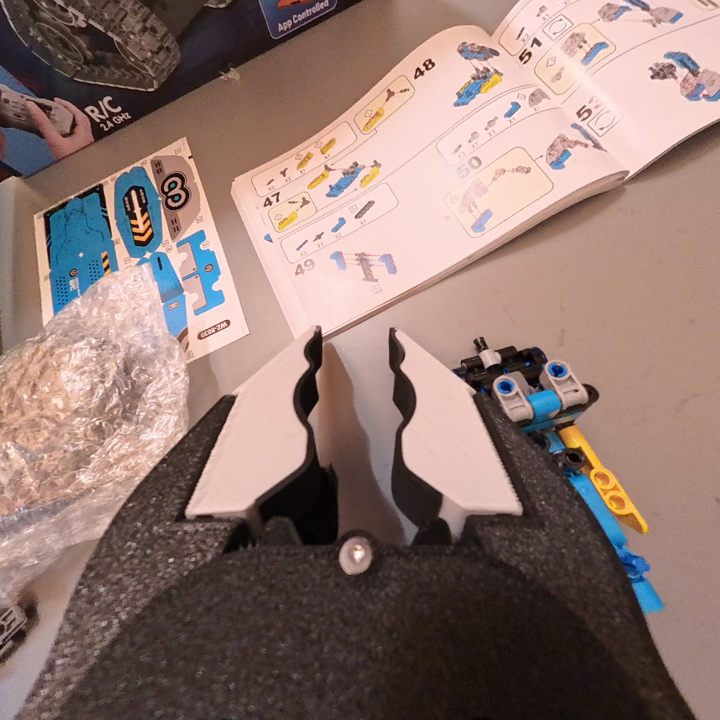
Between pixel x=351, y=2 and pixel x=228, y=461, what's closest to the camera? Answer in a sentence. Of pixel x=228, y=461 and pixel x=351, y=2, the one nearer the lens is pixel x=228, y=461.
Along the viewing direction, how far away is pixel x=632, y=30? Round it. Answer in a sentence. The z-distance from the camera to pixel x=632, y=30 is 16 centimetres.
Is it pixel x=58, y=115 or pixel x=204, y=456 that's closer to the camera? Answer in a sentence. Comparing pixel x=58, y=115 with pixel x=204, y=456, the nearer to the camera is pixel x=204, y=456.
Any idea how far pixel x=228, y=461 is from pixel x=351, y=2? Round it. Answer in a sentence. The segment joining pixel x=228, y=461 and pixel x=351, y=2 has a length of 32 centimetres.
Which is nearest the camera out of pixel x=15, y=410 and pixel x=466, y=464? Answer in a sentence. In this photo, of pixel x=15, y=410 and pixel x=466, y=464, the one closer to the camera is pixel x=466, y=464.
